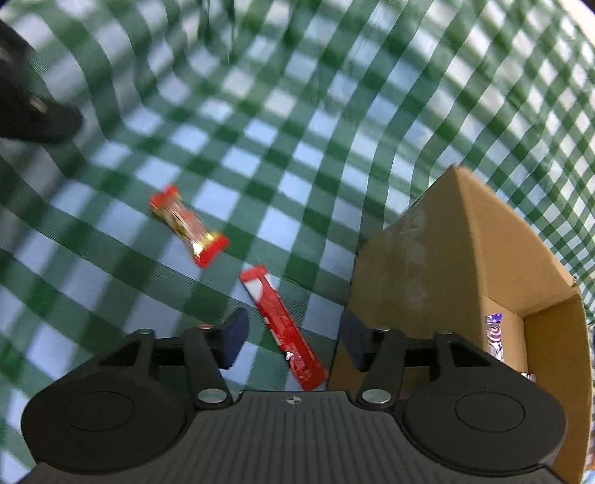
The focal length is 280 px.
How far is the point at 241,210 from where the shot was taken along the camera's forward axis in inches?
9.08

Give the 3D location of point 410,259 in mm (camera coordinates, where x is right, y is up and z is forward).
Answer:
(67, -6, 150)

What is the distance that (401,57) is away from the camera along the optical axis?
10.66 inches

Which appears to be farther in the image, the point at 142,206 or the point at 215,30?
the point at 215,30

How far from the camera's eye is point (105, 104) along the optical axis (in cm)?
20.6

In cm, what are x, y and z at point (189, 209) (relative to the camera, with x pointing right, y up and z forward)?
(-8.3, 3.2, 21.0)

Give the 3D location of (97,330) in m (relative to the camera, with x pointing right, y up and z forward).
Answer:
(-0.131, -0.053, 0.146)

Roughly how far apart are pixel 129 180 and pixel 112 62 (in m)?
0.124

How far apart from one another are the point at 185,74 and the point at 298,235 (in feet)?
0.830

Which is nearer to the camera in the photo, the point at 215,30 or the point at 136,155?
the point at 136,155

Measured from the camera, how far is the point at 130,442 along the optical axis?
1.46 inches

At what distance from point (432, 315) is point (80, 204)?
0.257 m

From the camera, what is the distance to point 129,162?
0.699 ft

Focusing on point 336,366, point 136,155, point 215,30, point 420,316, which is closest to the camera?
point 420,316

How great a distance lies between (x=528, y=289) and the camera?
0.761 feet

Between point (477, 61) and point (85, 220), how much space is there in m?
0.468

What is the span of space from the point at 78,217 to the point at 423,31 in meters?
0.421

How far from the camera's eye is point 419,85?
0.946 ft

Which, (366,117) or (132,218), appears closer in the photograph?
(132,218)

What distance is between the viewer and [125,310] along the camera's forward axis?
0.527ft

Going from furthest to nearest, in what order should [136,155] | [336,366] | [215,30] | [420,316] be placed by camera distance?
[215,30] → [136,155] → [336,366] → [420,316]

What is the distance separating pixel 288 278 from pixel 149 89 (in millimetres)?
268

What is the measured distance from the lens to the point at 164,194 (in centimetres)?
20.7
